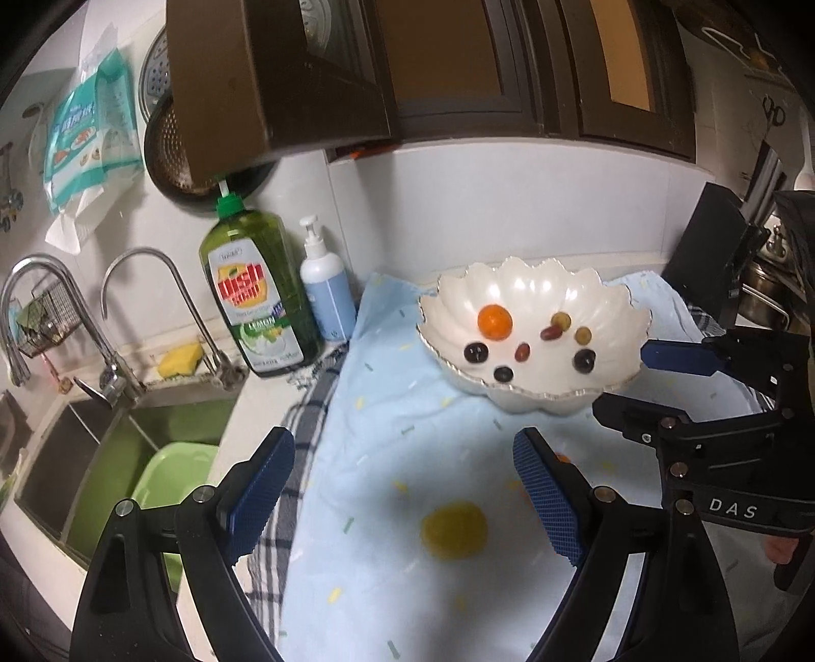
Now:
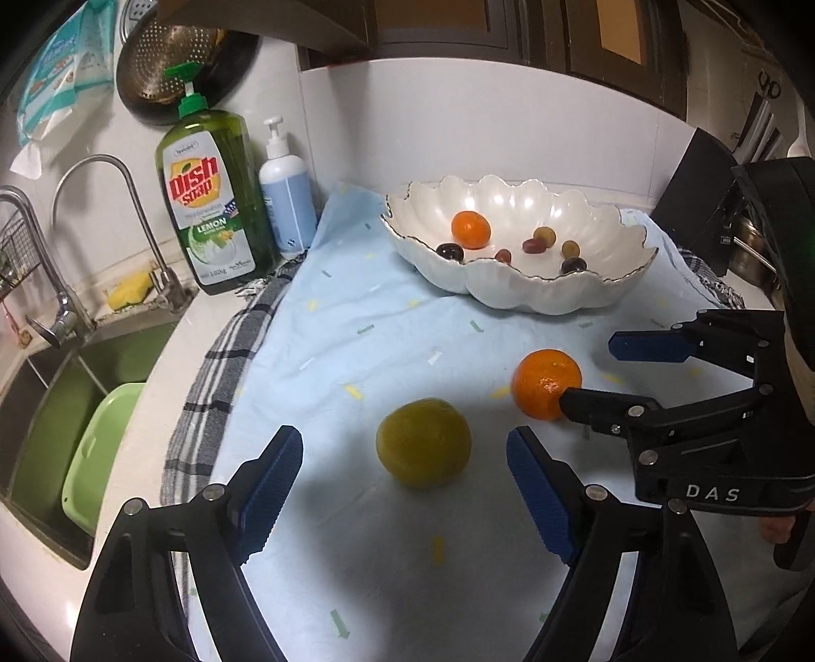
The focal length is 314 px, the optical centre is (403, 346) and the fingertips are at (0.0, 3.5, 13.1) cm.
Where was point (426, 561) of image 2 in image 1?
[453, 608]
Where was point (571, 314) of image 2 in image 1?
[578, 410]
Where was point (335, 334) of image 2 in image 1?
[382, 433]
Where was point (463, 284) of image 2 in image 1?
[485, 393]
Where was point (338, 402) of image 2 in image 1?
[388, 494]
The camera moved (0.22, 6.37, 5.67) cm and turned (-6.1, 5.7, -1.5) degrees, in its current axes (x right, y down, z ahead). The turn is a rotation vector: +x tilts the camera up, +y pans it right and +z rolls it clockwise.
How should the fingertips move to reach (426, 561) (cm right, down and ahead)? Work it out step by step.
Same point in image 1: (453, 608)
Lens distortion: too large to triangulate
Depth: about 12.6 cm
Right of the camera: about 1.1 cm
Down from the camera: about 10.5 cm
Offset = (right, down, depth) - fingertips = (1.1, 10.5, 12.6) - (0.0, 3.5, 13.1) = (1.1, 7.0, -0.5) cm
Would the fingertips close on that exact spot? no
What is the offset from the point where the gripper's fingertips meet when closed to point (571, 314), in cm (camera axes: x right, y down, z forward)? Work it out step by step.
Same point in image 1: (578, 410)
Lens distortion: too large to triangulate
Depth: about 25.4 cm
Right of the camera: about 15.2 cm
Down from the camera: about -2.8 cm
Offset = (right, down, depth) - fingertips = (15.2, -2.8, 25.4) - (0.0, 3.5, 13.1) = (15.2, -6.3, 12.3) cm
Would the fingertips close on that exact spot? no
